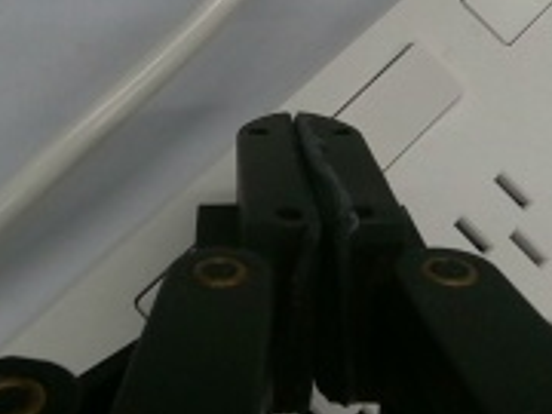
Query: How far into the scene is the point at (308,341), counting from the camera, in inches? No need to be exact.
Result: 3
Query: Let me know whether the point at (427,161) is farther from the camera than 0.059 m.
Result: yes
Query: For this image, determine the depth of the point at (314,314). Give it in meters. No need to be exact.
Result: 0.08
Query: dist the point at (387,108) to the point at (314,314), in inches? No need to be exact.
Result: 2
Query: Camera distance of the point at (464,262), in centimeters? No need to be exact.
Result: 8
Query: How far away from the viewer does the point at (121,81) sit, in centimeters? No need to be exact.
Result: 12
